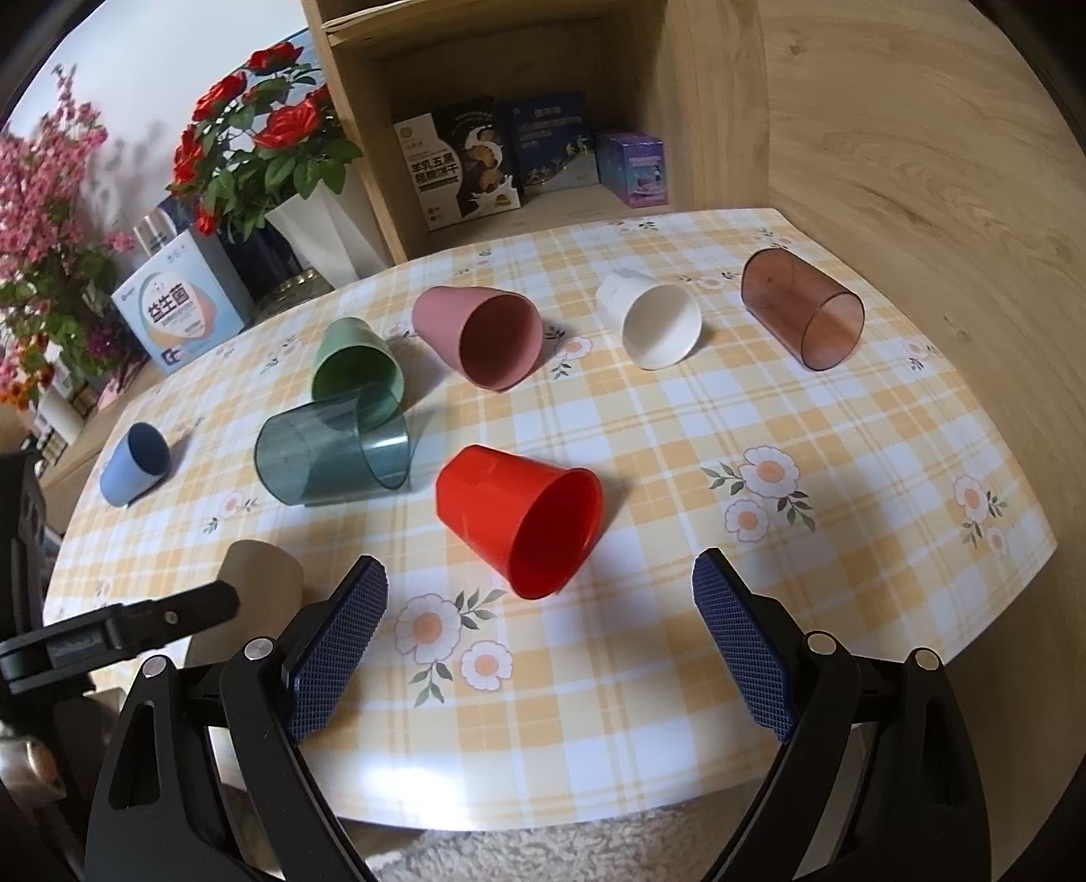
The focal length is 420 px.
Query: Would a stick that only spans the distance from the camera to the red cup at pixel (556, 528) be long enough to touch the pink cup at pixel (484, 332) from the camera?
Result: no
Query: To crop the pink cup at pixel (484, 332) out of the photo while keeping the red cup at pixel (556, 528), which edge should you trim from: top or bottom?
Result: top
